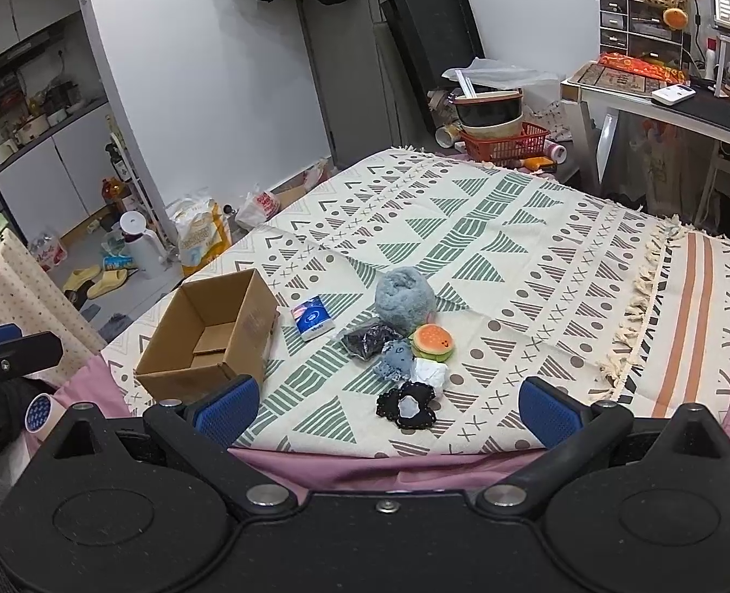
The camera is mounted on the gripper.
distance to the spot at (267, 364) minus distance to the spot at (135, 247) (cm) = -98
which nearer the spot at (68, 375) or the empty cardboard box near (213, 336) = empty cardboard box near (213, 336)
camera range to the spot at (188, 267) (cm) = 154
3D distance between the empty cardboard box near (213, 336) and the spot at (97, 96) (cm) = 256
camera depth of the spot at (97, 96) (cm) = 208
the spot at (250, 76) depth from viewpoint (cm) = 155
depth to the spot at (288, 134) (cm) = 181
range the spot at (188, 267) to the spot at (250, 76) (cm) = 87
